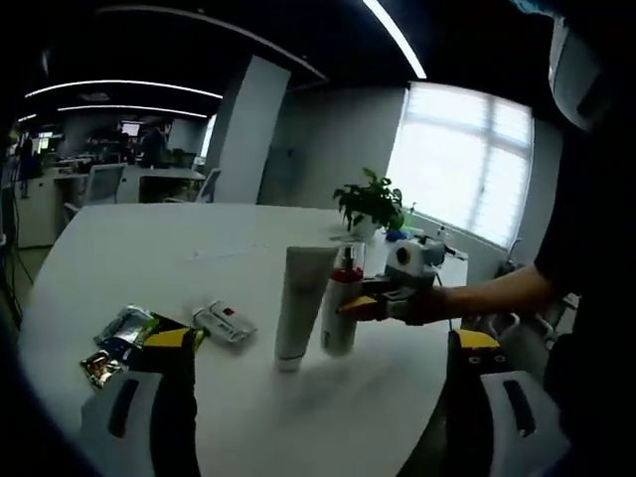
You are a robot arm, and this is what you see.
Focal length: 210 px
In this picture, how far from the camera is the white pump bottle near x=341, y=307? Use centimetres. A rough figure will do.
23
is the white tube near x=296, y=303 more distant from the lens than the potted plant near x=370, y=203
No
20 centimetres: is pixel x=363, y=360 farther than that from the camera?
Yes
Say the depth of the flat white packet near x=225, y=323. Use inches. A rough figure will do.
11
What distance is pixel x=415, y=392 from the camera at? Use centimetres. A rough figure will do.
24
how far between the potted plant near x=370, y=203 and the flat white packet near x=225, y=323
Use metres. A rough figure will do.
0.88
